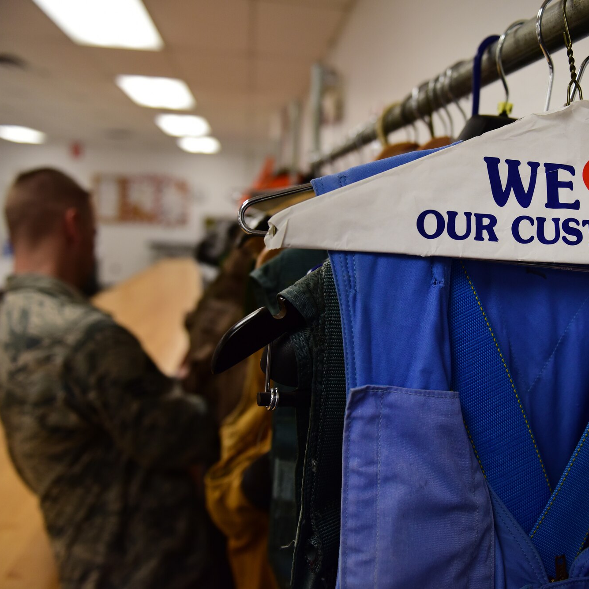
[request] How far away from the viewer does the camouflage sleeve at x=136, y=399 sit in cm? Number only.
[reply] 98.2
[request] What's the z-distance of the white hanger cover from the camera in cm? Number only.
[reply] 42.5
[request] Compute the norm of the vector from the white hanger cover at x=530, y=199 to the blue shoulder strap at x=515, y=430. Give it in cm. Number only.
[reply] 17.3
